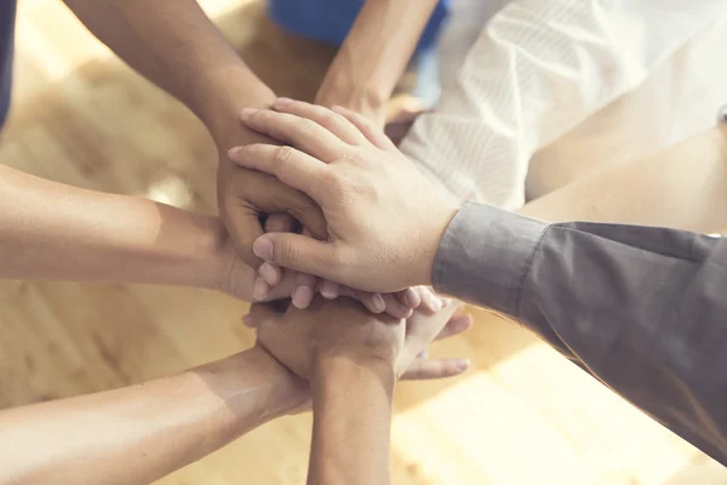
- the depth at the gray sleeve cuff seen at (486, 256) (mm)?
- About 913 mm.
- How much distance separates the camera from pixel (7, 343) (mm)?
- About 1197 mm.
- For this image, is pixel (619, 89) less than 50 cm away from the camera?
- No.
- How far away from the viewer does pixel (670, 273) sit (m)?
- About 0.839 m.
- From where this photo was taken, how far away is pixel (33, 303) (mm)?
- About 1226 mm.
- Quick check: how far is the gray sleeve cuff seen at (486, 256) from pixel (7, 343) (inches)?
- About 22.6 in.
